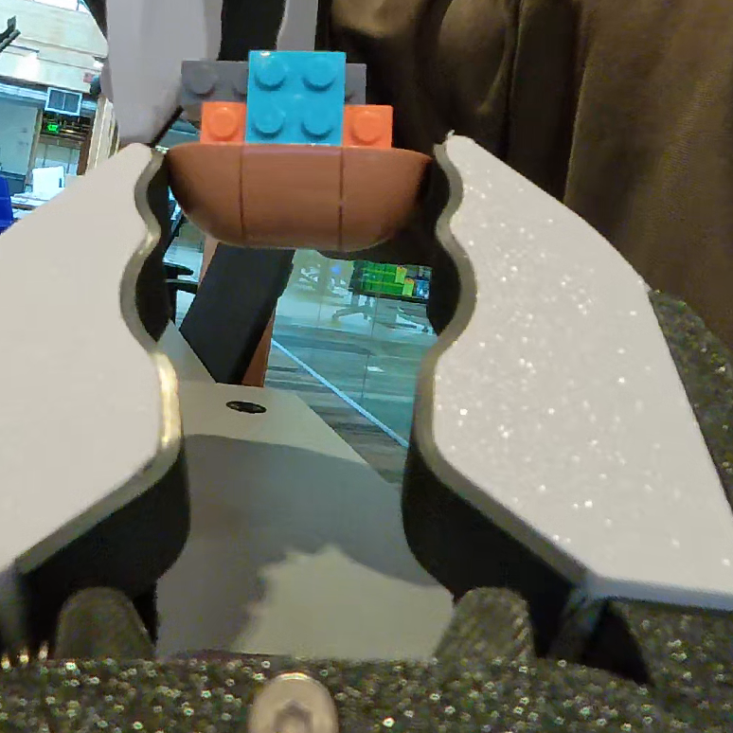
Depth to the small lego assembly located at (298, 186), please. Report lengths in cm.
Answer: 11.8
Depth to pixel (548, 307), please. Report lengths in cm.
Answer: 9.2
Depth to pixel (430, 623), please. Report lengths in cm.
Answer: 37.1
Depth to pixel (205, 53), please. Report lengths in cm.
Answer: 13.2
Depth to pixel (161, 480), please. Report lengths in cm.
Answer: 7.3
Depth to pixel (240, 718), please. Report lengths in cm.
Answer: 5.6
